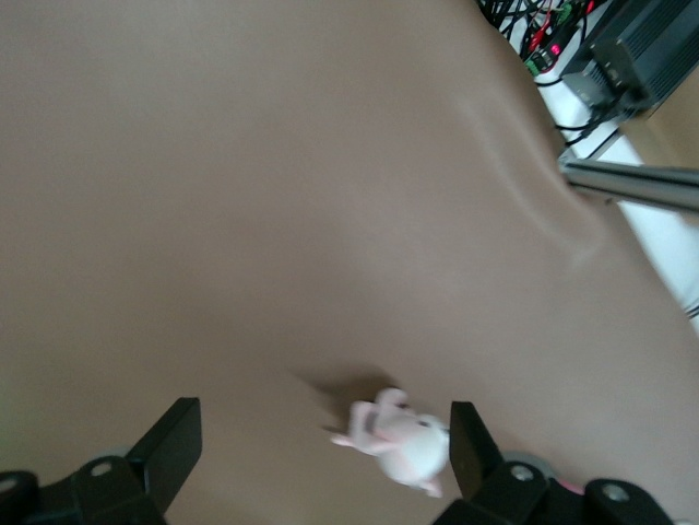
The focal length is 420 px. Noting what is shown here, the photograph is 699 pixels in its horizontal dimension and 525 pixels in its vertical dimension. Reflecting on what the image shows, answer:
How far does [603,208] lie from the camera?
2.372 feet

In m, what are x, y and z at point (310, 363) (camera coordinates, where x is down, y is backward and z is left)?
(0.157, -0.688, 0.068)

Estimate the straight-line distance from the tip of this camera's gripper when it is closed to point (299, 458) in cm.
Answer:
64.9

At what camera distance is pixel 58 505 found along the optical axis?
0.330ft

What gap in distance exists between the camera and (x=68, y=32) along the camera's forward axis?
477 millimetres

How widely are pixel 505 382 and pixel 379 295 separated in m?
0.324

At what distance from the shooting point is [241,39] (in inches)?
20.39

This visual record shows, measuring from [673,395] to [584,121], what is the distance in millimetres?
645

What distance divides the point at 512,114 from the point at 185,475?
2.124ft

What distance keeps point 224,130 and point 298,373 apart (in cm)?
38.5

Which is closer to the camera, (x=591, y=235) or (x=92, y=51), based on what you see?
(x=92, y=51)

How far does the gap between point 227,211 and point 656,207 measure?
1.889 ft

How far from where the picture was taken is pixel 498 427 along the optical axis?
83.2 cm

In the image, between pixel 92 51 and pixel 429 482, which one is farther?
pixel 429 482

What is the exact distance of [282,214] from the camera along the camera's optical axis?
599 millimetres

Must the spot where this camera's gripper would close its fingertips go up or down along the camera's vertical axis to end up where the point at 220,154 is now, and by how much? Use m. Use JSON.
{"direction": "up", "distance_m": 0.210}

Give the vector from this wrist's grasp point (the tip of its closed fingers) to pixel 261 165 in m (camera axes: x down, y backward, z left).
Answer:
(-0.199, -0.408, 0.113)

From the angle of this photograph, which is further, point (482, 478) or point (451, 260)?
point (451, 260)

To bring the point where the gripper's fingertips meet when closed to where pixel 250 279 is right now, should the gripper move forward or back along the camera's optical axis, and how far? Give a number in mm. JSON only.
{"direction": "forward", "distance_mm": 455}

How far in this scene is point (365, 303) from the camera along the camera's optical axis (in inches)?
26.60

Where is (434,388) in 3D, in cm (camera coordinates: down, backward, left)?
(22.0, -76.4, -14.8)

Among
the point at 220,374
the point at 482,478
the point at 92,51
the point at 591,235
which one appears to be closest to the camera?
the point at 482,478

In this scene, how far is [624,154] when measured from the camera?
2.424 ft

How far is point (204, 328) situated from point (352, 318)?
225mm

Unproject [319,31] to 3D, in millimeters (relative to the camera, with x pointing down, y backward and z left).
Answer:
(-299, -534, 42)

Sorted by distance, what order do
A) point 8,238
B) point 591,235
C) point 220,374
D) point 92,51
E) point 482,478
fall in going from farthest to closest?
point 591,235 → point 220,374 → point 8,238 → point 92,51 → point 482,478

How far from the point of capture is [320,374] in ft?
2.292
